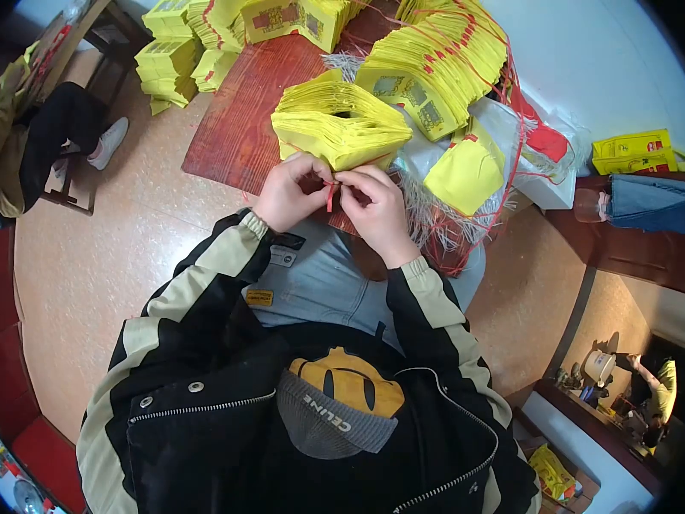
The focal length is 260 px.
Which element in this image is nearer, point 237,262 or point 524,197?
point 237,262

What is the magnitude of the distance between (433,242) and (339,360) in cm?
29.7

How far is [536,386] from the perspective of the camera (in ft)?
3.59

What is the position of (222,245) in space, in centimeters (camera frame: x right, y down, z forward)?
(-15.4, -1.5, 31.4)

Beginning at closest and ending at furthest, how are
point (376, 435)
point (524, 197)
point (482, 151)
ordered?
1. point (376, 435)
2. point (482, 151)
3. point (524, 197)

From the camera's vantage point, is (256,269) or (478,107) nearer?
(256,269)

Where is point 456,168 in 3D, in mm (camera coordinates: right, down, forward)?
(215, -165, 441)

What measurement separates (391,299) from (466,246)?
23.7cm

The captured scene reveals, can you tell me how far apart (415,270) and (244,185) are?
1.062 feet

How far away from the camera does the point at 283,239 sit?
0.46m

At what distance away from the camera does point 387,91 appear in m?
0.41

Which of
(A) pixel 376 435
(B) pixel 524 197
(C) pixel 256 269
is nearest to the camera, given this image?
(A) pixel 376 435

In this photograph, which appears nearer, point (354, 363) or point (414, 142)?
point (354, 363)

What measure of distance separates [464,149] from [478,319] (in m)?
0.87

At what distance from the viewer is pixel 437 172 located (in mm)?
456

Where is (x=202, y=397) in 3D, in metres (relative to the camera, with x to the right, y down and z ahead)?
(-0.108, 0.110, 0.161)

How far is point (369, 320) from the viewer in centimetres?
45.8

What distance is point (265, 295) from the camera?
1.446 ft

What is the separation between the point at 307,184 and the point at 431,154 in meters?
0.27

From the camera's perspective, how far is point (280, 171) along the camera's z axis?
32.7cm

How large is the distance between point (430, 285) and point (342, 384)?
18.8cm

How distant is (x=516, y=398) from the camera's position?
43.04 inches

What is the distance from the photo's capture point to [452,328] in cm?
36.0
